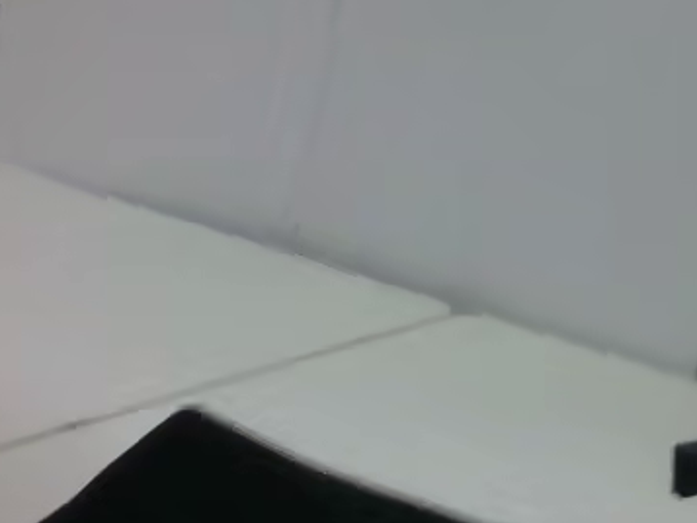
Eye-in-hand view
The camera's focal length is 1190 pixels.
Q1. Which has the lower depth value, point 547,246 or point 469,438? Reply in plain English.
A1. Closer: point 469,438

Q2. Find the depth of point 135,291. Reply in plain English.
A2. The camera is 31.8 in from point 135,291.

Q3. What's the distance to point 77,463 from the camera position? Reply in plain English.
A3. 21.0 in, roughly.

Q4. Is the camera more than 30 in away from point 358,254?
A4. Yes

